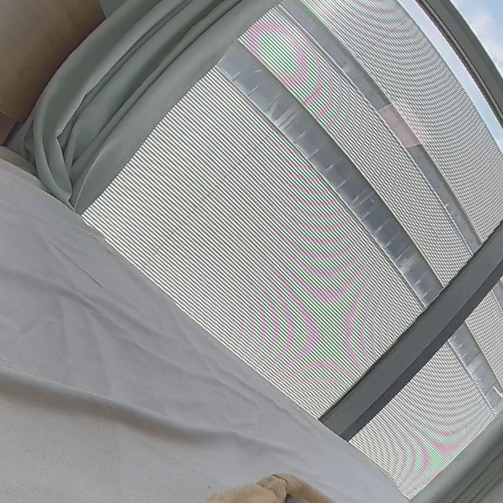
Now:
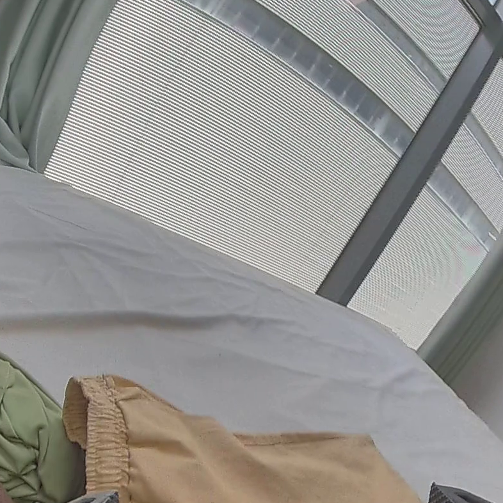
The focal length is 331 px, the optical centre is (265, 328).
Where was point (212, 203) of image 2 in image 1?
[235, 305]
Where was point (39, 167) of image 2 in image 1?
[78, 207]
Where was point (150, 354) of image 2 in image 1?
[121, 470]
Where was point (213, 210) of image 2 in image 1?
[234, 312]
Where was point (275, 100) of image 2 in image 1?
[325, 221]
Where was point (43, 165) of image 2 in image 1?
[82, 207]
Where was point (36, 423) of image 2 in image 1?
out of view
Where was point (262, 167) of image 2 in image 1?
[295, 283]
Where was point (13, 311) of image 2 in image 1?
out of view
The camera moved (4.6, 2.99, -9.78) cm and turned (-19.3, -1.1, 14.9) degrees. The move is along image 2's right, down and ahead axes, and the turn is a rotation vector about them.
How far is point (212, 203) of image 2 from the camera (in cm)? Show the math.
In image 1: (235, 305)
Lens distortion: small
With the camera's turn undone = (235, 305) rotated by (19.3, 1.1, -14.9) degrees = (219, 196)
Disparity in x = 219 − 212 = 7 px, too small to triangulate
Estimated depth ≈ 121.6 cm
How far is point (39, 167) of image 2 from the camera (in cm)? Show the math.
In image 1: (78, 207)
Lens distortion: too large to triangulate
Estimated depth ≈ 86.7 cm
